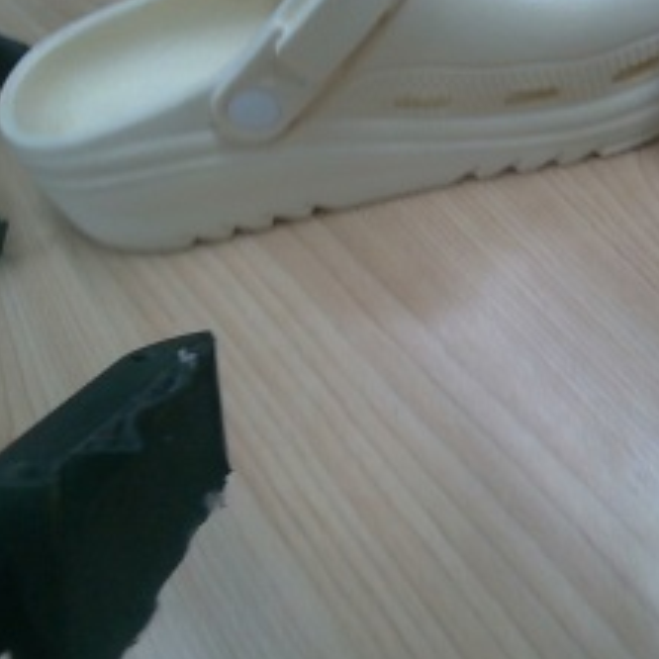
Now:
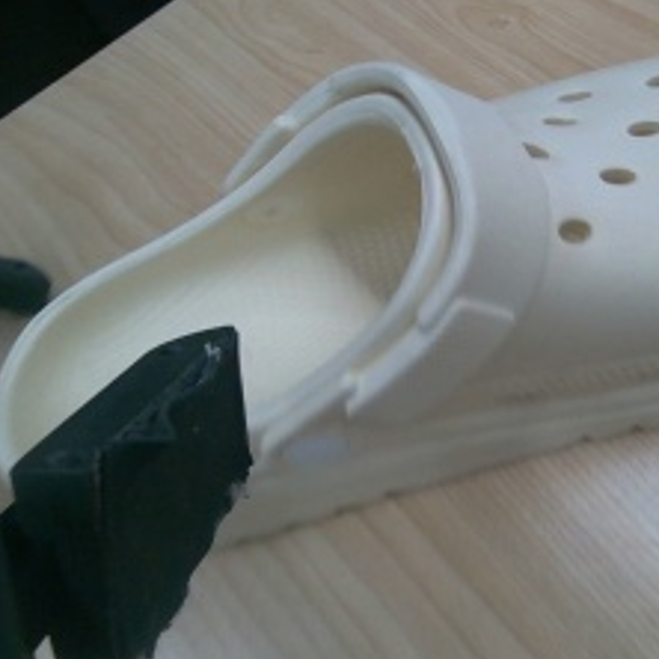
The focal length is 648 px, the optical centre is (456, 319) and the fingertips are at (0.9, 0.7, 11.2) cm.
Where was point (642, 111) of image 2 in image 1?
out of view
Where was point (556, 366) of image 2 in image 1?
[440, 64]
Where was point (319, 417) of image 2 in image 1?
[255, 64]
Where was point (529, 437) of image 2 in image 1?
[424, 160]
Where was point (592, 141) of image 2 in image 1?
out of view
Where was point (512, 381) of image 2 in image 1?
[403, 75]
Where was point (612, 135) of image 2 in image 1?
out of view
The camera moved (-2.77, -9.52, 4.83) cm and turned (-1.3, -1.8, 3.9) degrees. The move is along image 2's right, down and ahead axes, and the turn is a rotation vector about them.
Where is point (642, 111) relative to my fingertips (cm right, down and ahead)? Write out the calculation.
Match in image 1: out of view, so can't triangulate
Depth ≈ 16.7 cm
Right of the camera = (x − centre x) × depth / focal length = (642 − 456) × 16.7 / 648 = 4.8 cm
Down from the camera = (y − centre y) × depth / focal length = (111 − 319) × 16.7 / 648 = -5.4 cm
From the fingertips = (right, down, depth) − fingertips = (4.8, -5.4, 16.7) − (0.9, 0.7, 11.2) = (3.9, -6.1, 5.5) cm
Would the fingertips close on that exact spot? no
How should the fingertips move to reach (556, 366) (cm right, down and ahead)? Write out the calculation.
Match in image 1: (440, 64)
Lens distortion: small
Without the rotation = (440, 64) rotated by (1.3, 1.8, -3.9) degrees = (442, 48)
Disparity in y = 48 − 366 = -318 px
Pixels from centre = 48 − 319 = -271 px
Depth = (focal length × move down − pixels from centre × move ahead) / disparity = (648 × (-9.52) − (-271) × 4.83) / (-318) = (-6168.96 − (-1308.93)) / (-318) = -4860.03 / (-318) = 15.3 cm
Right of the camera = (x − centre x) × depth / focal length = (556 − 456) × 15.3 / 648 = 2.4 cm
Down from the camera = (y − centre y) × depth / focal length = (366 − 319) × 15.3 / 648 = 1.1 cm
From the fingertips = (right, down, depth) − fingertips = (2.4, 1.1, 15.3) − (0.9, 0.7, 11.2) = (1.5, 0.4, 4.1) cm
Would the fingertips close on that exact spot? no
